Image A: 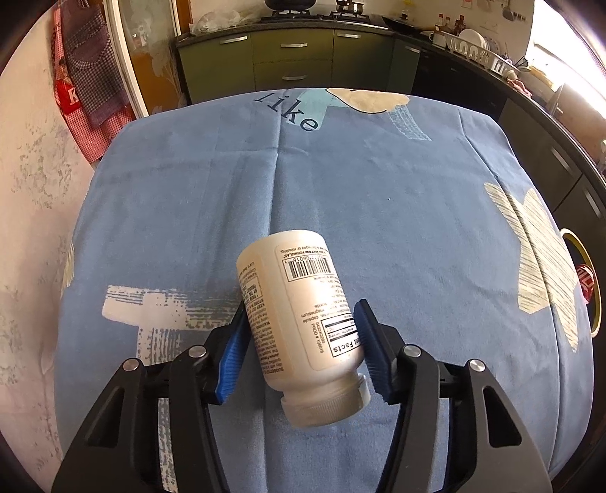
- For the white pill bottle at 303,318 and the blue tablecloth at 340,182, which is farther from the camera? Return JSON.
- {"value": "blue tablecloth"}
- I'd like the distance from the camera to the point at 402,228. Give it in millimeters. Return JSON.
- {"value_mm": 164}
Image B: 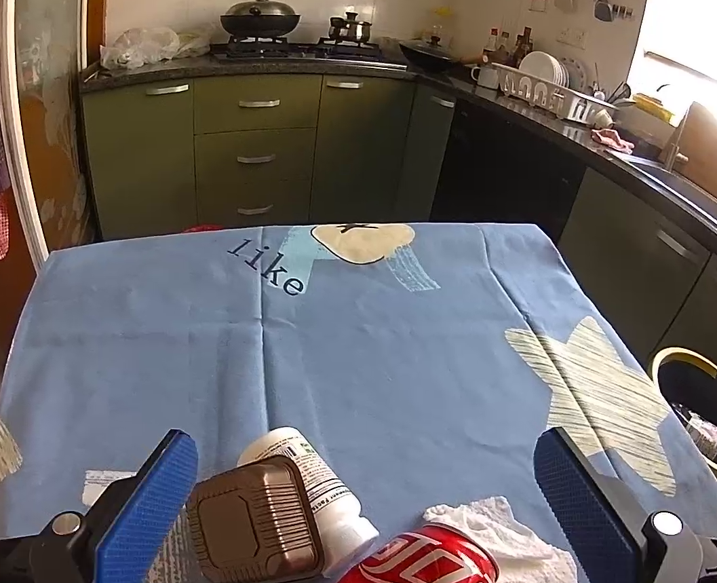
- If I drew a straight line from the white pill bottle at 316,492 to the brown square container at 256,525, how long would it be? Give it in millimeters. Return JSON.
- {"value_mm": 40}
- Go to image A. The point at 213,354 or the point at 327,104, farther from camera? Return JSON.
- {"value": "point at 327,104"}
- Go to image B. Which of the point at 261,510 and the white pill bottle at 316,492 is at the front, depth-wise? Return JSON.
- {"value": "point at 261,510"}
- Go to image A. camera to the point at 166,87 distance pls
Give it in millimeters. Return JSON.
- {"value_mm": 770}
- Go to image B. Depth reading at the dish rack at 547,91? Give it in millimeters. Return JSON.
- {"value_mm": 1230}
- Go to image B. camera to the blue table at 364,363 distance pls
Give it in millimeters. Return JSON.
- {"value_mm": 340}
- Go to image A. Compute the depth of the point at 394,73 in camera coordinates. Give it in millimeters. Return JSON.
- {"value_mm": 1065}
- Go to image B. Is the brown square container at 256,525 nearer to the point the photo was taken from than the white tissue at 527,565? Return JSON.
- {"value": true}
